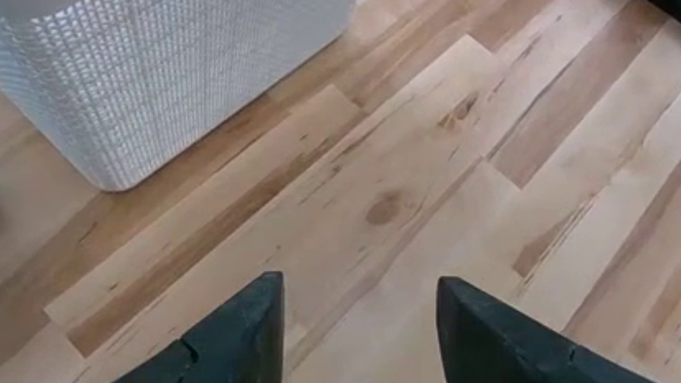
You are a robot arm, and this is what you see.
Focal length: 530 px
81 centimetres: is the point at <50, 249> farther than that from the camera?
Nope.
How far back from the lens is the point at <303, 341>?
Looks like 35.5 centimetres.
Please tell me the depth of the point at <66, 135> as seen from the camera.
Looks like 30.0 centimetres.
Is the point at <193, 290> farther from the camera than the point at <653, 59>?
Nope.
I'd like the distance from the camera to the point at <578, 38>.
That's 54.0 centimetres.
